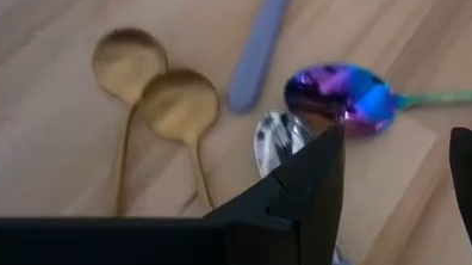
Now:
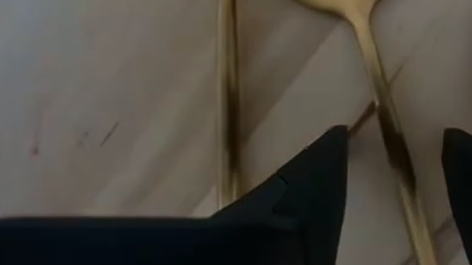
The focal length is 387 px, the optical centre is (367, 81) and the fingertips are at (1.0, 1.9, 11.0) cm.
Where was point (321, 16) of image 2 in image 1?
[173, 142]
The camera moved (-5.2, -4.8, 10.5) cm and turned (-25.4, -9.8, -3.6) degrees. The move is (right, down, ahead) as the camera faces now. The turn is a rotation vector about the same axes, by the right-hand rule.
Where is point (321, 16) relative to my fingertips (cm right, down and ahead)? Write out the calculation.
Same point in image 1: (173, 142)
Lens distortion: small
Corrected for the turn = (173, 142) rotated by (25.4, 9.8, 3.6) degrees = (248, -42)
Parallax in x = 248 - 321 = -73 px
Pixels from centre = 248 - 367 = -119 px
Depth = (focal length * move right - pixels from centre * move ahead) / parallax = (387 * (-5.2) - (-119) * 10.5) / (-73) = (-2012.4 - (-1249.5)) / (-73) = -762.9 / (-73) = 10.5 cm
Right of the camera = (x - centre x) * depth / focal length = (321 - 367) * 10.5 / 387 = -1.2 cm
Down from the camera = (y - centre y) * depth / focal length = (16 - 81) * 10.5 / 387 = -1.8 cm
Offset = (right, down, depth) - fingertips = (-1.2, -1.8, 10.5) - (1.0, 1.9, 11.0) = (-2.2, -3.7, -0.5) cm
If I closed now, would that point be between the fingertips? no
